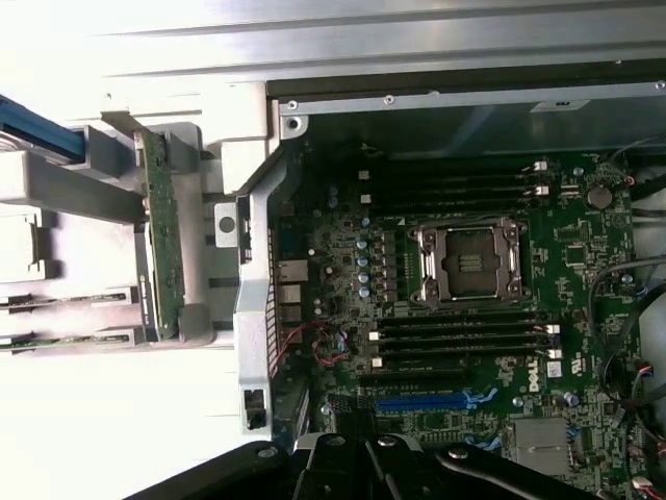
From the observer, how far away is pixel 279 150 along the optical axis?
221 millimetres

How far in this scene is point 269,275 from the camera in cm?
22.5

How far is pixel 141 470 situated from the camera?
1.239ft

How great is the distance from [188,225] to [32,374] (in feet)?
0.681

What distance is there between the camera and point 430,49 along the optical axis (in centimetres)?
38.0

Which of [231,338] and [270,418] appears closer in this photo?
[270,418]

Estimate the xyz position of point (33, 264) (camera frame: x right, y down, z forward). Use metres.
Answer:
(-0.270, 0.008, 0.366)

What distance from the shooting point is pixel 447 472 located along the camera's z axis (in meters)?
0.096

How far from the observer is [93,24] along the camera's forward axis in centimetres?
39.7

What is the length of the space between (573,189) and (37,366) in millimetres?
516

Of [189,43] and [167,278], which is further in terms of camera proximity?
[189,43]

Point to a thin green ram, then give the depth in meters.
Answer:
(155, 235), 0.305 meters

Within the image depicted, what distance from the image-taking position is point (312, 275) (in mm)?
359

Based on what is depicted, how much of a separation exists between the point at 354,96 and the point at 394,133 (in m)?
0.080

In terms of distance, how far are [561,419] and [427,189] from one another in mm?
227

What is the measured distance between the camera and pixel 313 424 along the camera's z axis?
0.357m

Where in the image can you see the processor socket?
(468, 259)

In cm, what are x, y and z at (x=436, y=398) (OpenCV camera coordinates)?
(8.9, 12.3, 35.0)

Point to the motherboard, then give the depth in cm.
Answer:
(458, 281), 35.2 cm

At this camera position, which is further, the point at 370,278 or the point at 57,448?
the point at 57,448
